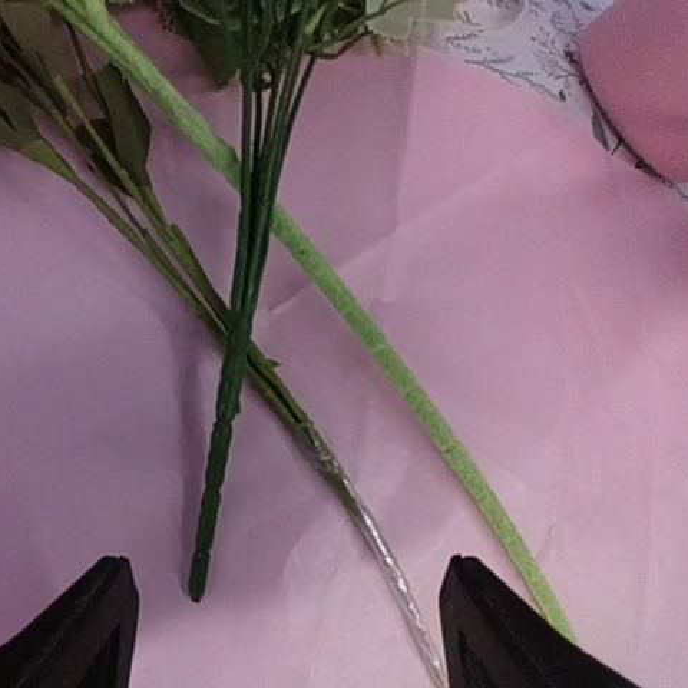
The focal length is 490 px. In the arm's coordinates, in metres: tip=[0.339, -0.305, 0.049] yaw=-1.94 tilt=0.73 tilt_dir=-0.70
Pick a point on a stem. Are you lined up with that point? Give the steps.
Stem: pixel (118, 43)
Spot straight below the gripper: (250, 548)
Gap right in the image ≈ -0.049 m
Gap up in the image ≈ 0.143 m
Image right, in the arm's axes = (cos(yaw), sin(yaw)) = (cos(-1.94), sin(-1.94)) = (-0.361, -0.933)
Image up, in the arm's axes = (-sin(yaw), cos(yaw)) = (0.933, -0.361)
Move = gap right × image right + gap up × image up = -0.049 × (-0.361, -0.933) + 0.143 × (0.933, -0.361) = (0.151, -0.006) m
Goal = tip + move = (0.339, -0.305) + (0.151, -0.006) = (0.490, -0.311) m
Distance to move = √(0.151² + (-0.006)²) = 0.151 m
Lined up (within 0.02 m)? 0.151 ≥ 0.02, so no
